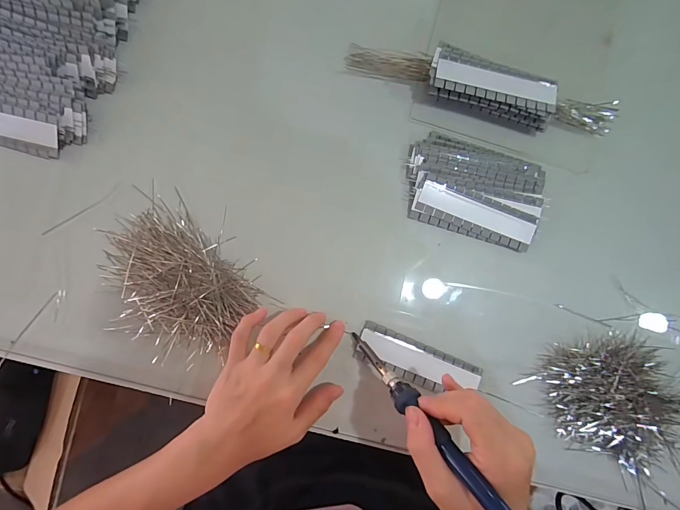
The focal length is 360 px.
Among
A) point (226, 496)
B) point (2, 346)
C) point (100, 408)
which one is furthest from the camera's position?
point (100, 408)

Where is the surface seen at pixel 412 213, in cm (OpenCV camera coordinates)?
(7.6, -4.4, 37.7)

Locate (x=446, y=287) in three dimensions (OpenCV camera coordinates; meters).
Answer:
(0.112, 0.034, 0.378)

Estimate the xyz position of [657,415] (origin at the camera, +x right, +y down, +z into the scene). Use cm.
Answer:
(32.6, 16.5, 36.8)

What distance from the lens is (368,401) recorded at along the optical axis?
35.4 cm

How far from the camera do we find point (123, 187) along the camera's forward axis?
1.171 ft

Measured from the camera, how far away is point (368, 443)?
0.349 meters

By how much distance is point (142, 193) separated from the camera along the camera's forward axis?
357 mm

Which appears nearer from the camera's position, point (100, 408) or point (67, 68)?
point (67, 68)

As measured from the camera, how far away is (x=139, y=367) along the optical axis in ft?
1.110

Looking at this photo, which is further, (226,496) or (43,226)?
(226,496)

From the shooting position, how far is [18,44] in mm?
343

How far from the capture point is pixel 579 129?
0.390 metres

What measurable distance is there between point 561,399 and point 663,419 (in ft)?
0.373

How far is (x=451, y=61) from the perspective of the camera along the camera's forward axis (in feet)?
1.198

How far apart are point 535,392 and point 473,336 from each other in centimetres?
8.3

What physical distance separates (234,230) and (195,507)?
1.113 ft

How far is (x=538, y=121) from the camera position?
37.9 centimetres

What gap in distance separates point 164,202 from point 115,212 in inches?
1.93

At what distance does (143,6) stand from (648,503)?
2.412 feet

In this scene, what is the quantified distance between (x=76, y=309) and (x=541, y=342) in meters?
0.465

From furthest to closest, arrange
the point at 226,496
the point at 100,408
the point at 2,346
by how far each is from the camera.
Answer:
the point at 100,408, the point at 226,496, the point at 2,346
